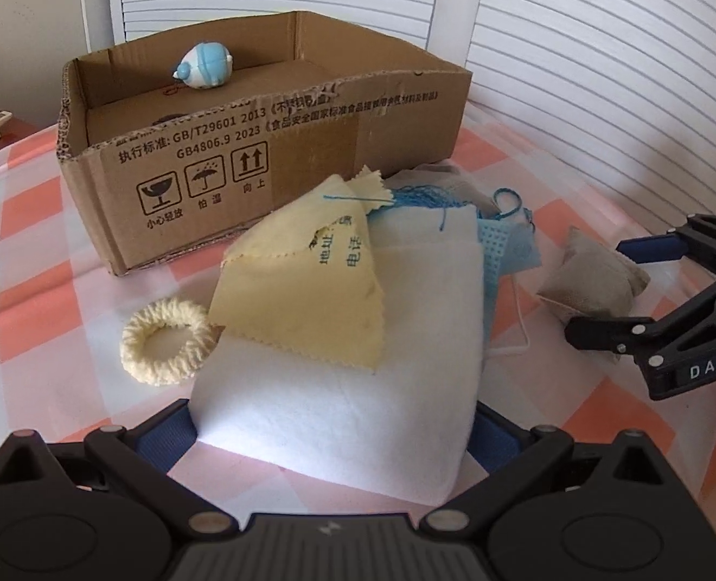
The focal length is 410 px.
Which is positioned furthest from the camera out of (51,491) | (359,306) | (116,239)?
(116,239)

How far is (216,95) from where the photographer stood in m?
0.314

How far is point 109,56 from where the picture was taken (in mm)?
270

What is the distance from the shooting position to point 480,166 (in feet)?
0.967

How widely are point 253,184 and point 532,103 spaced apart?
0.363 m

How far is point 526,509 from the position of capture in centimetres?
5.7

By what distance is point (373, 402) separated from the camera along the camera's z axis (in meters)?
0.117

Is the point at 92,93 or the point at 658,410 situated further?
the point at 92,93

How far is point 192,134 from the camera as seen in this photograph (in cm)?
15.6

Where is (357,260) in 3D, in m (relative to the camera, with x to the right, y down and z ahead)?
(0.000, -0.009, 0.123)

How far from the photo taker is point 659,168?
1.164ft

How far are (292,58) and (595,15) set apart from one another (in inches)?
13.28

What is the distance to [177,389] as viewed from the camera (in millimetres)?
154

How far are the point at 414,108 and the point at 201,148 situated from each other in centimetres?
13.1

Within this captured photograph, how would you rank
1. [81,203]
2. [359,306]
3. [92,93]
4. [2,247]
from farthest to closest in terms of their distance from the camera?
[92,93]
[2,247]
[81,203]
[359,306]

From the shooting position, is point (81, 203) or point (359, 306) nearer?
point (359, 306)

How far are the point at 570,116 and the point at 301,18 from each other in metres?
0.313

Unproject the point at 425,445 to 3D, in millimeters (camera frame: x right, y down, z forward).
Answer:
(21, 46, 113)

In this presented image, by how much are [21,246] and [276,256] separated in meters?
0.195

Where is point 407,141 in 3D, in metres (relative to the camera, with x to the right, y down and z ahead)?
(0.032, -0.094, 0.243)

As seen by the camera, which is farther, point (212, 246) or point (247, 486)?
point (212, 246)

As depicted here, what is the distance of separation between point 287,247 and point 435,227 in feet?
0.162

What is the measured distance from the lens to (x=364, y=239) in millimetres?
125
